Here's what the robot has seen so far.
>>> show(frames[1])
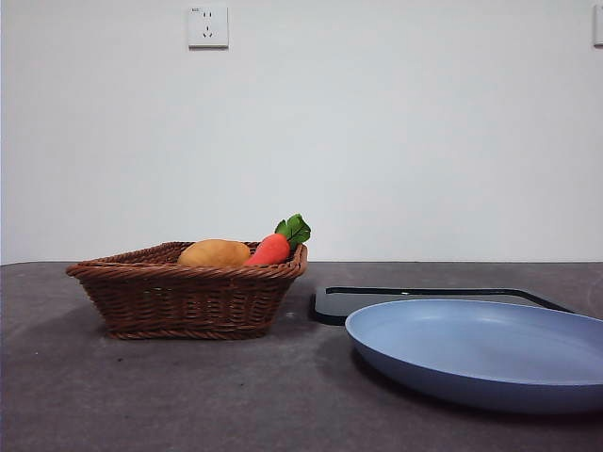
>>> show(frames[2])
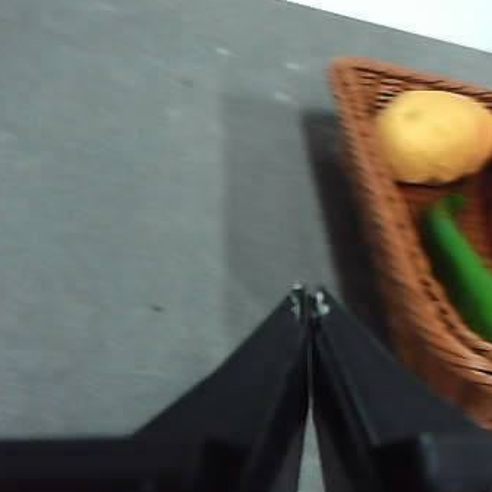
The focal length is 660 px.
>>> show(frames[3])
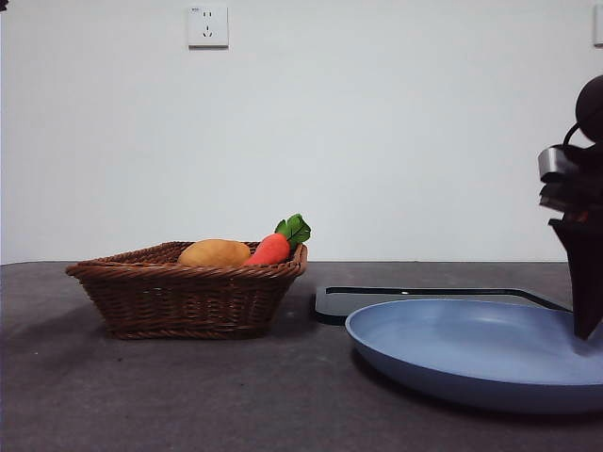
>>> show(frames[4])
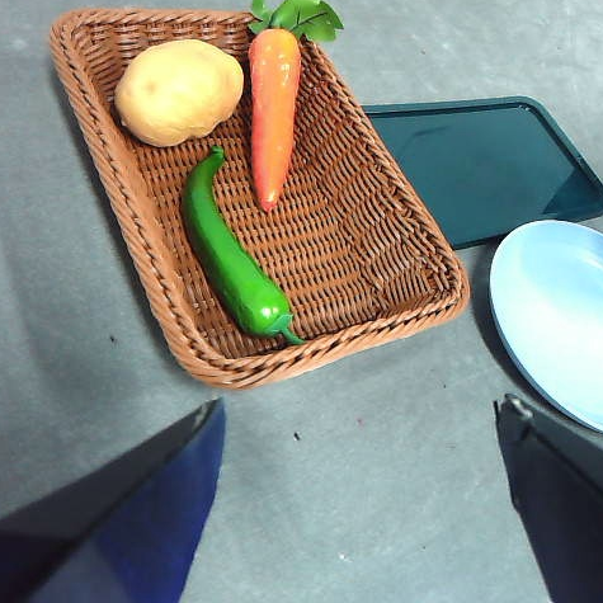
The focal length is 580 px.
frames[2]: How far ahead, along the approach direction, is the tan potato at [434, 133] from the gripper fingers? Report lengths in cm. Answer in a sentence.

I'd say 28.8 cm.

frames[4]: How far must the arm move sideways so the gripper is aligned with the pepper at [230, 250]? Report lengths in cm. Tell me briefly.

Just about 8.2 cm left.

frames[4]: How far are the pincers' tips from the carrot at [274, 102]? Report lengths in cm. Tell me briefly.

34.1 cm.

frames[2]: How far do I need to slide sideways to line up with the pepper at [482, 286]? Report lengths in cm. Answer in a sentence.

It comes to 8.3 cm right.

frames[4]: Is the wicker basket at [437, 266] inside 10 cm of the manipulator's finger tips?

no

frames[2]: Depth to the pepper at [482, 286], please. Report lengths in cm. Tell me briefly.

Looks like 31.9 cm.

